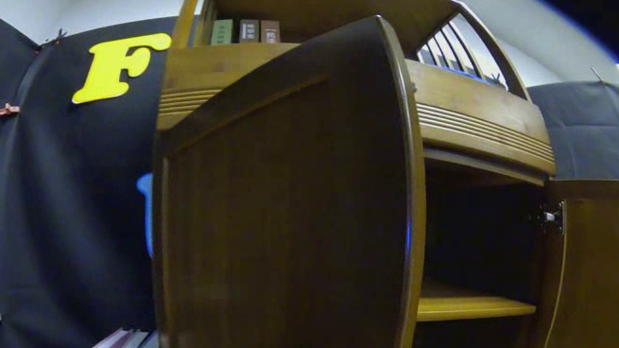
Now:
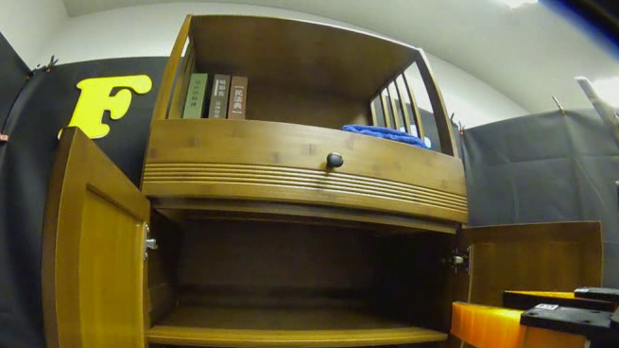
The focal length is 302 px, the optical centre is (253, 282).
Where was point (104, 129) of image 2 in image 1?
[123, 86]
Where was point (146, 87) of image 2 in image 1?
[165, 43]
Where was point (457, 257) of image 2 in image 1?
[548, 214]
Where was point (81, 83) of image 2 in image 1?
[94, 48]
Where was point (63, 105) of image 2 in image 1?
[76, 71]
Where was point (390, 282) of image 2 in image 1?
[460, 244]
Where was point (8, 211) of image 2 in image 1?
[23, 182]
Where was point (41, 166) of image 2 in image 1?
[58, 132]
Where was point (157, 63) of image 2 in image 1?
[176, 20]
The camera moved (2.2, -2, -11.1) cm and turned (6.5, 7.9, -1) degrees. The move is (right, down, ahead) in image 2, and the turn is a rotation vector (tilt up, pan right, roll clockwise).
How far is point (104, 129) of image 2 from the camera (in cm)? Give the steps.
Same point in image 1: (123, 86)
Lens distortion: too large to triangulate
Estimated depth: about 77.0 cm
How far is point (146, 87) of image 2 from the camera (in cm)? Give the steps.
Same point in image 1: (165, 43)
Lens distortion: too large to triangulate
Estimated depth: about 79.1 cm
